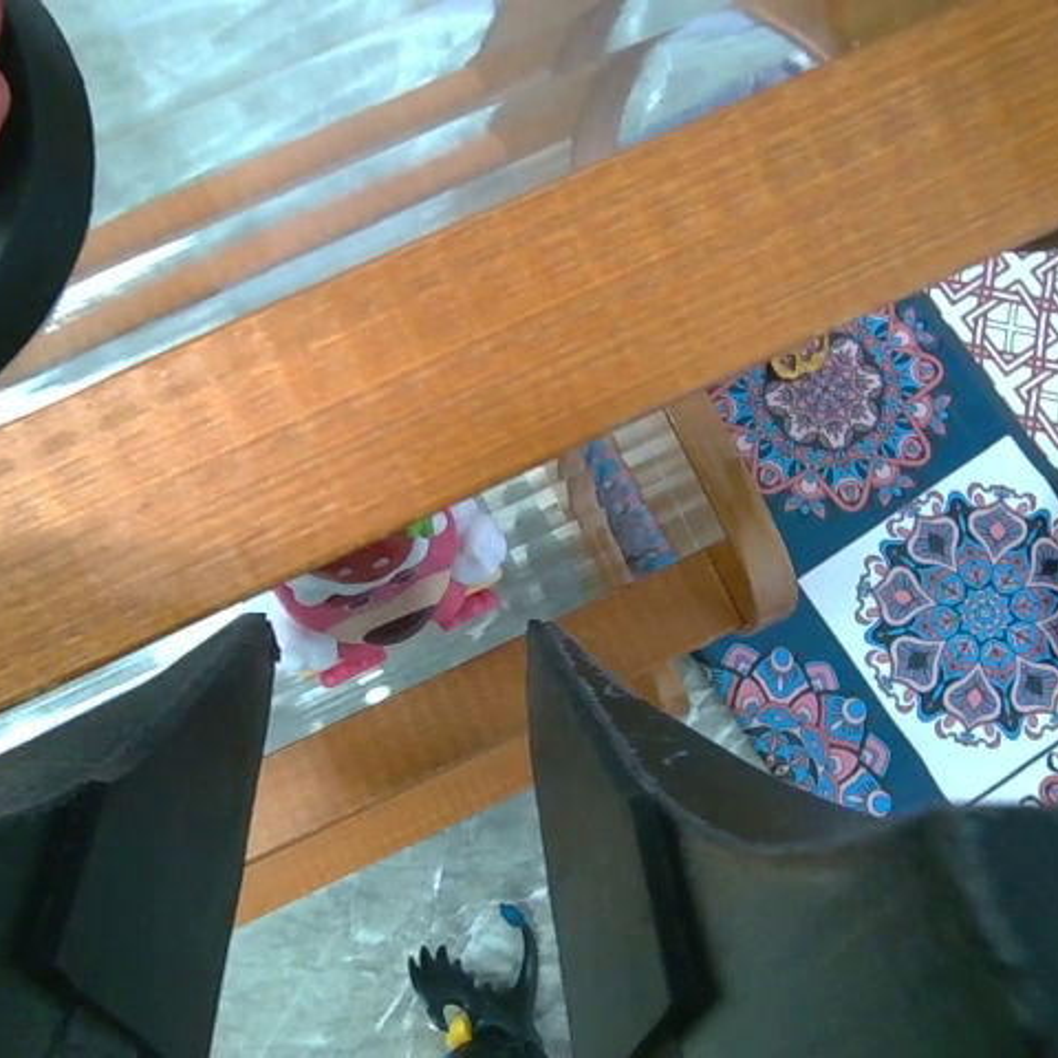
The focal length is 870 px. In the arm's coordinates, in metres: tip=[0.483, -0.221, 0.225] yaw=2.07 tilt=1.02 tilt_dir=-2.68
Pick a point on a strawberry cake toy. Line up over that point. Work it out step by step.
Strawberry cake toy: pixel (428, 574)
Spot straight below the gripper: (397, 638)
Error right in the picture: about 0.005 m
Error up in the picture: about 0.012 m
Picture right, in the arm's axes = (cos(yaw), sin(yaw)) = (cos(2.07), sin(2.07)) = (-0.479, 0.878)
Picture up, in the arm's axes = (-sin(yaw), cos(yaw)) = (-0.878, -0.479)
Move = error right * picture right + error up * picture up = 0.005 * (-0.479, 0.878) + 0.012 * (-0.878, -0.479) = (-0.013, -0.001) m
Target = tip + move = (0.483, -0.221) + (-0.013, -0.001) = (0.470, -0.222) m
Length of the move = sqrt((-0.013)^2 + (-0.001)^2) = 0.013 m
Lined up already (within 0.02 m)? 0.013 < 0.02, so yes
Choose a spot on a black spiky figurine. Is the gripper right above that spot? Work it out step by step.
Black spiky figurine: pixel (492, 1026)
Spot straight below the gripper: (397, 638)
Error right in the picture: about 0.039 m
Error up in the picture: about -0.136 m
Picture right, in the arm's axes = (cos(yaw), sin(yaw)) = (cos(2.07), sin(2.07)) = (-0.479, 0.878)
Picture up, in the arm's axes = (-sin(yaw), cos(yaw)) = (-0.878, -0.479)
Move = error right * picture right + error up * picture up = 0.039 * (-0.479, 0.878) + (-0.136) * (-0.878, -0.479) = (0.101, 0.099) m
Target = tip + move = (0.483, -0.221) + (0.101, 0.099) = (0.584, -0.122) m
Length of the move = sqrt(0.101^2 + 0.099^2) = 0.141 m
Lined up (within 0.02 m)? 0.141 >= 0.02, so no
